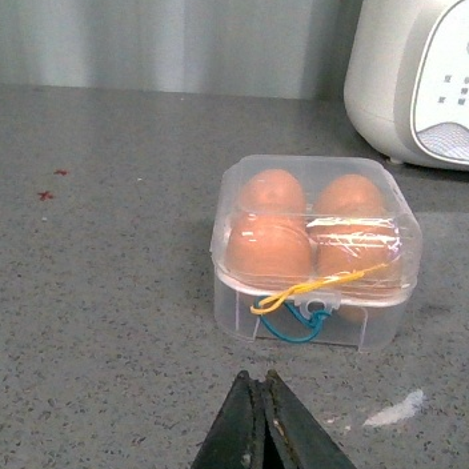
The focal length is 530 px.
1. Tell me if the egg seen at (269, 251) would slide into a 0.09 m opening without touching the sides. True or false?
true
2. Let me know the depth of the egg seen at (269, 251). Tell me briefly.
The egg seen at (269, 251) has a depth from the camera of 24.6 cm.
